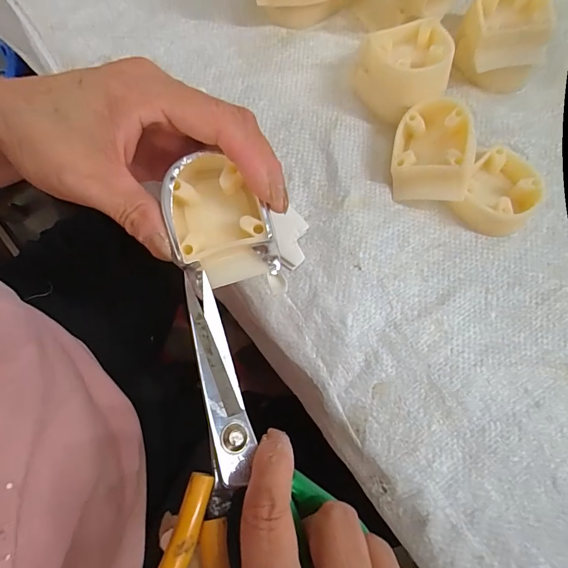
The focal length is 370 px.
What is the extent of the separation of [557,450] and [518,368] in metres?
0.050

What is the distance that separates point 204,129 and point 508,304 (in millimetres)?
209

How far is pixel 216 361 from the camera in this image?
0.170 m

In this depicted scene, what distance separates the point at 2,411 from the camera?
20.5 cm

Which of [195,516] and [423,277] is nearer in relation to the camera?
[195,516]

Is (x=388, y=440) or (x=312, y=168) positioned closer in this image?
(x=388, y=440)

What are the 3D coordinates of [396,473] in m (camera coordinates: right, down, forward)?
(0.065, 0.110, 0.217)

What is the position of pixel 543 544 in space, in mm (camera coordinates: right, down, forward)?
(144, 145, 208)

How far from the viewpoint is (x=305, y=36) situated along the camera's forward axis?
0.933 ft

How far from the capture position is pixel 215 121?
15.6 centimetres

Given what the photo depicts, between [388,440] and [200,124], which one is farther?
[388,440]

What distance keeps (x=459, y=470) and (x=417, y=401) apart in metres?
0.044

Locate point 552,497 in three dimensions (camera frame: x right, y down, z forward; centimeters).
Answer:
(15.3, 12.2, 21.4)

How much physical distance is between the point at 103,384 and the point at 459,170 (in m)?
0.288

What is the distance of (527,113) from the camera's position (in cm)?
26.9

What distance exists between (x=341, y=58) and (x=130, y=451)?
0.326 m

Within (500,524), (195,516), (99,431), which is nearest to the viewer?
(195,516)

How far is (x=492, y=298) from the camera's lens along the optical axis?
240 mm

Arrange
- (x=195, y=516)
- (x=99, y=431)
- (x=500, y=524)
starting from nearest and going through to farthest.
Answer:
(x=195, y=516), (x=500, y=524), (x=99, y=431)

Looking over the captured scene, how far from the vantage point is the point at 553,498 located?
214mm

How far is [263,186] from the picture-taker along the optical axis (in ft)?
0.531

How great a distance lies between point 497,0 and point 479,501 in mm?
318

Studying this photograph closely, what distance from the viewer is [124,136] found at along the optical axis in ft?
0.530
